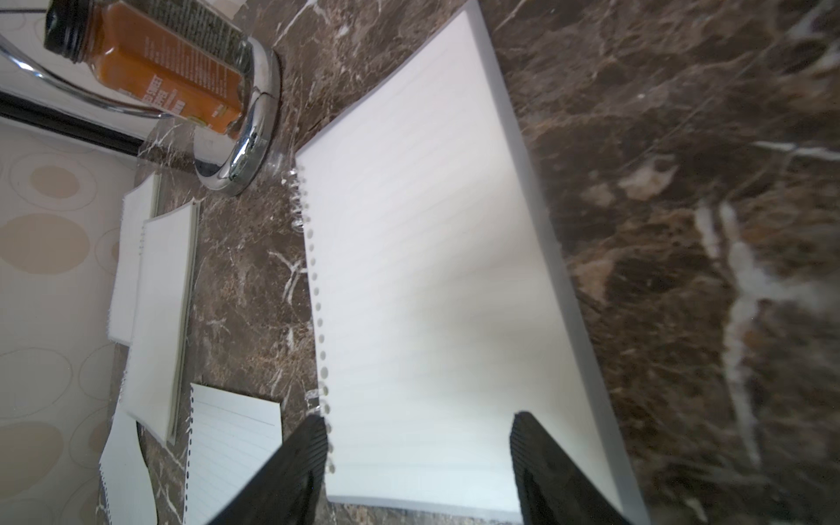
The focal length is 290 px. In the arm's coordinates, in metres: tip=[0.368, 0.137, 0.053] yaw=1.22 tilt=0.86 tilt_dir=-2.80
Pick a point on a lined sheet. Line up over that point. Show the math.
Lined sheet: pixel (444, 348)
Where the gripper would land: (476, 399)
Error right in the image ≈ -0.015 m
Error up in the image ≈ 0.019 m
Image right, in the arm's axes = (cos(yaw), sin(yaw)) = (cos(1.22), sin(1.22)) = (0.344, 0.939)
Image up, in the arm's axes = (-sin(yaw), cos(yaw)) = (-0.939, 0.344)
Move = error right × image right + error up × image up = -0.015 × (0.344, 0.939) + 0.019 × (-0.939, 0.344) = (-0.023, -0.008) m
Goal = tip + move = (0.368, 0.137) + (-0.023, -0.008) = (0.345, 0.129) m
Length of the move = √((-0.023)² + (-0.008)²) = 0.024 m
Lined up before the move (within 0.02 m)? 0.024 ≥ 0.02, so no
